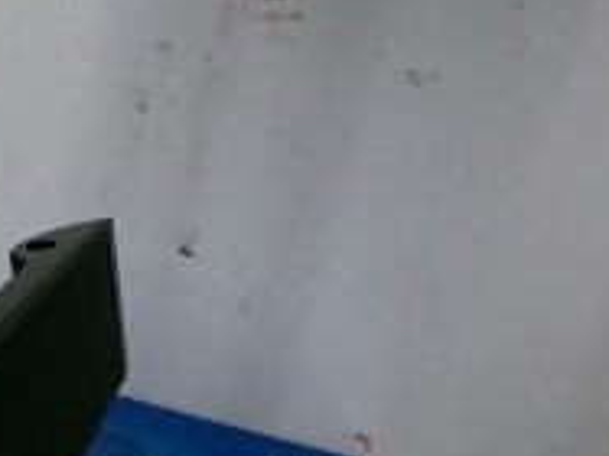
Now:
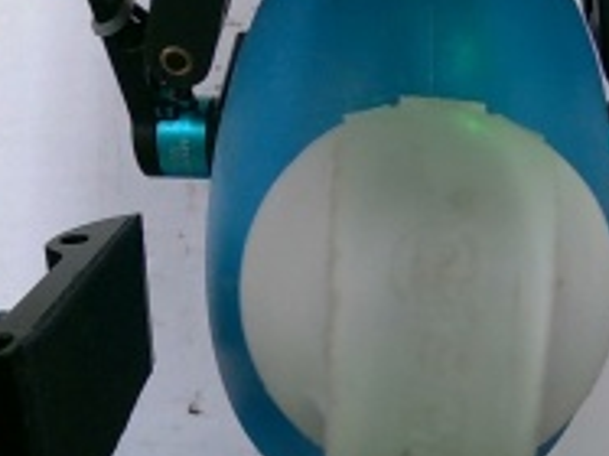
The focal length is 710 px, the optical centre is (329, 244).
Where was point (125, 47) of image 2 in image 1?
moved
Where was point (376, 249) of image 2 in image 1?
moved
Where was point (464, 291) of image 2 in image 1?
out of view
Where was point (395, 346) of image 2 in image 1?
out of view
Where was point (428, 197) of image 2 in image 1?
out of view
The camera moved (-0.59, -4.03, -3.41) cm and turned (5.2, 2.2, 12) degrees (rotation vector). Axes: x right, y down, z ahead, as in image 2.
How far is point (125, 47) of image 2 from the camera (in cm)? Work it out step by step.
Same point in image 1: it moved, so can't triangulate
Depth by eye ≈ 12.3 cm
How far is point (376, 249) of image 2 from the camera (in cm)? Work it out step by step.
Same point in image 1: it moved, so can't triangulate
Depth by eye ≈ 6.2 cm
